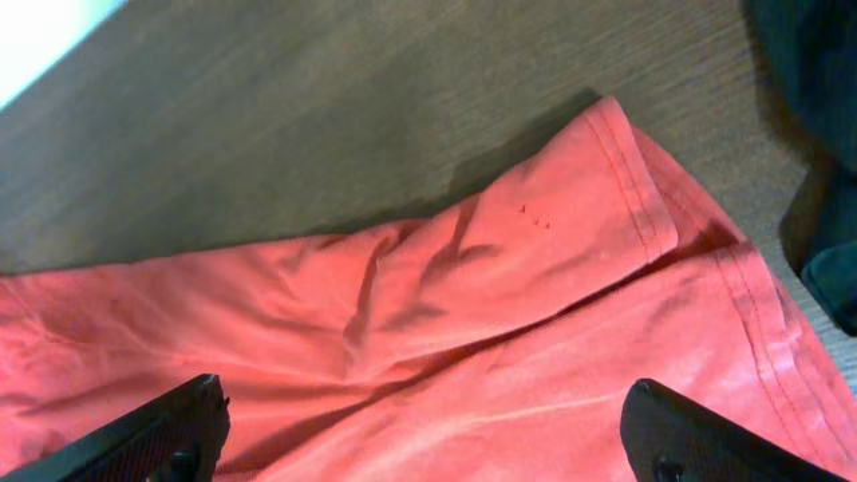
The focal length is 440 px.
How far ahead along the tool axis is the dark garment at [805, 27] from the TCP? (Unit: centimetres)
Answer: Roughly 13.1 cm.
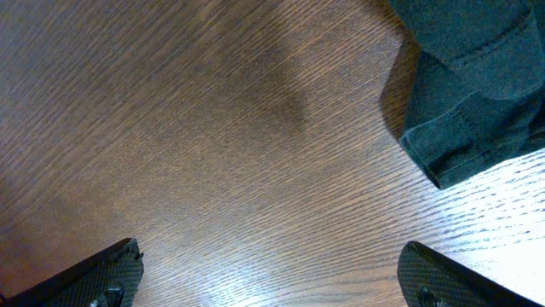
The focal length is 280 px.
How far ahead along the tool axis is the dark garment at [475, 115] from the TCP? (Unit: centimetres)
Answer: Roughly 4.6 cm.
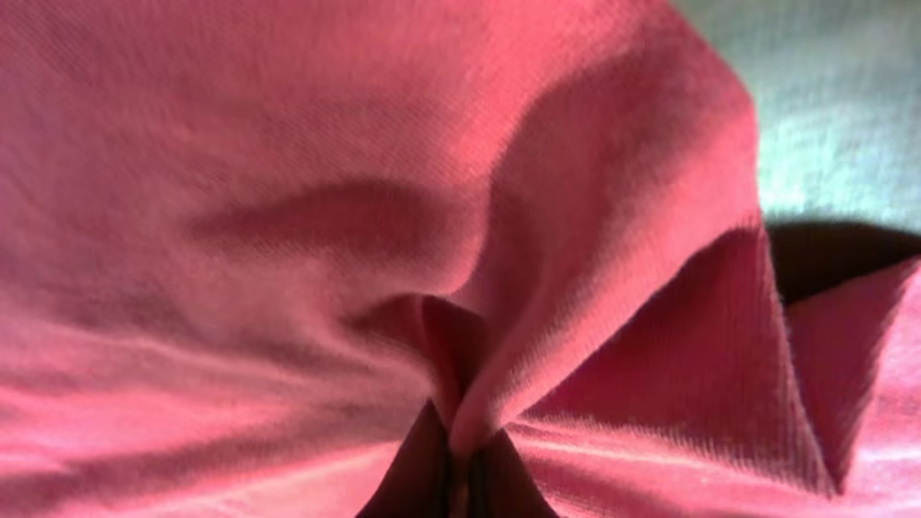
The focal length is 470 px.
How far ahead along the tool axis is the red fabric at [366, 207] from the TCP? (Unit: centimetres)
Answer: Roughly 0.8 cm.
